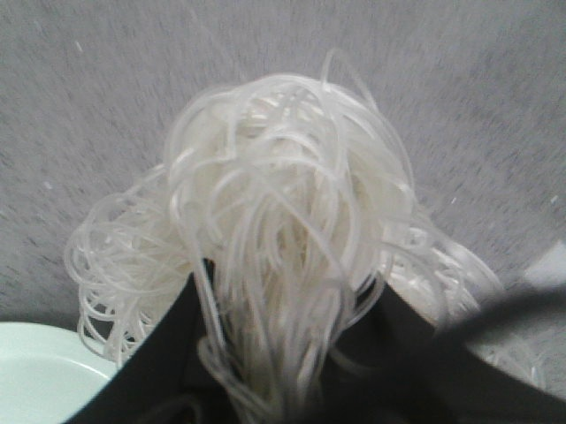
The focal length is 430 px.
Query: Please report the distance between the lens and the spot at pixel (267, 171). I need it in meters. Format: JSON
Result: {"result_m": 0.119}
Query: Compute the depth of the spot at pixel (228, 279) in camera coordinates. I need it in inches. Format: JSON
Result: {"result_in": 3.9}
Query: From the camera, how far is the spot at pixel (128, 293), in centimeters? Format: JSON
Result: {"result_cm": 16.5}
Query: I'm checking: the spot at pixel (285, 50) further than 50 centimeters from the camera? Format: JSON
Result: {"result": false}
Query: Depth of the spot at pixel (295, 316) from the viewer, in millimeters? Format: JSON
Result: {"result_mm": 91}
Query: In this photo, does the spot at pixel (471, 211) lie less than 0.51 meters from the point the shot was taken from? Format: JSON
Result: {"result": true}
